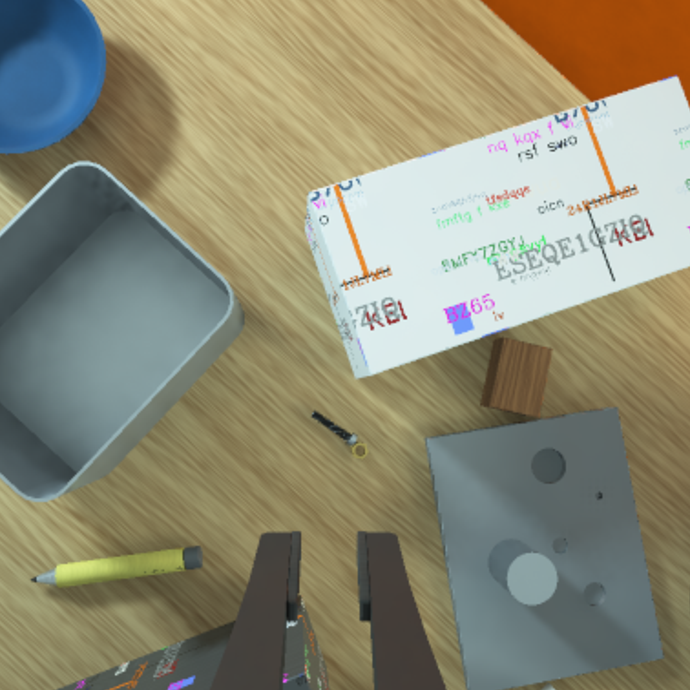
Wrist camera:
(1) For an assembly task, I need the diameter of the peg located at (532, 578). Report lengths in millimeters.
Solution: 29
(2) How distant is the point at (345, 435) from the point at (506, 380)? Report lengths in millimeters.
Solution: 105
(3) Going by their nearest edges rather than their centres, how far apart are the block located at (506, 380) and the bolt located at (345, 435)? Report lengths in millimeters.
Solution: 82
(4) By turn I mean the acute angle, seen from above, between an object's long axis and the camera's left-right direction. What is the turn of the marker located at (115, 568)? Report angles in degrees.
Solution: 7
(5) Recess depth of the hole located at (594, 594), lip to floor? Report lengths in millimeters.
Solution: 4
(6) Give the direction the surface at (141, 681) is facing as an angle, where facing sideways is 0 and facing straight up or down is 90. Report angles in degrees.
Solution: 0
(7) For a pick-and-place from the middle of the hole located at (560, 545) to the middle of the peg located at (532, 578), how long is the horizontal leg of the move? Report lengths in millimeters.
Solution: 33
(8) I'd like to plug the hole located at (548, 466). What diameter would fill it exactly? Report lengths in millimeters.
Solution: 23
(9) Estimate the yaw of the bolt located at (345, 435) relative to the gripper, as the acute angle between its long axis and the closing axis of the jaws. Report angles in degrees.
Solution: 34
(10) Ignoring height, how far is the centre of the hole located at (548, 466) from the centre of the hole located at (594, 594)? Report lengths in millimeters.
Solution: 84
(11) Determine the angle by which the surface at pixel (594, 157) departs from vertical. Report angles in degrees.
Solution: 90
